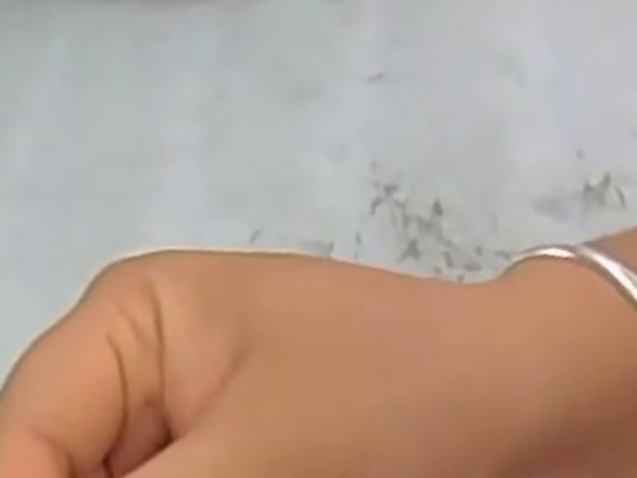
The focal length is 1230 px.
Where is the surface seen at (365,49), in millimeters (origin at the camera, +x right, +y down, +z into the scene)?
(18, -70, 455)

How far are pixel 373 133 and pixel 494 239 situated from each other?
6.1 centimetres

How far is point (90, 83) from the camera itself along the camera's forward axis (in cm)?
46.2

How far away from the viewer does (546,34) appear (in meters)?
0.457

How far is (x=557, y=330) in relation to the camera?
249mm

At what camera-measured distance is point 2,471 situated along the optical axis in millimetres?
207

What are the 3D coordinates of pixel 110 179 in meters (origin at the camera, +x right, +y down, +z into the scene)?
(-0.073, -0.021, 0.426)

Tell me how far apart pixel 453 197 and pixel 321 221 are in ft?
0.143

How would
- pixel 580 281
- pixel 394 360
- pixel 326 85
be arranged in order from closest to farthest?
pixel 394 360, pixel 580 281, pixel 326 85

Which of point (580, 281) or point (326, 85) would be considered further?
point (326, 85)

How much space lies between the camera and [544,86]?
1.411 feet

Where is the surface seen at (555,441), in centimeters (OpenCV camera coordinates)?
(4.6, 3.9, 24.5)

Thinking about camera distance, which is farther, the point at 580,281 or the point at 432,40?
the point at 432,40

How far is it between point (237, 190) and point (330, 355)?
0.648 feet

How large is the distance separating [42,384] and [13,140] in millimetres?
240

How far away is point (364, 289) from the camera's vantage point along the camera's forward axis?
0.239 m

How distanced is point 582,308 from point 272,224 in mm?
164

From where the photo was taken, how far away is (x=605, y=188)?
39.7 centimetres

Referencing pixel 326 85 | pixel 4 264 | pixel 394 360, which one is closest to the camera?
pixel 394 360

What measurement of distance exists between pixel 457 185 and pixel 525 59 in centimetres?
6.7

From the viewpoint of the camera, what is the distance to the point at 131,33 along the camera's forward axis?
48.2 centimetres

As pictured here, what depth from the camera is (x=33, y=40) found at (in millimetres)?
484
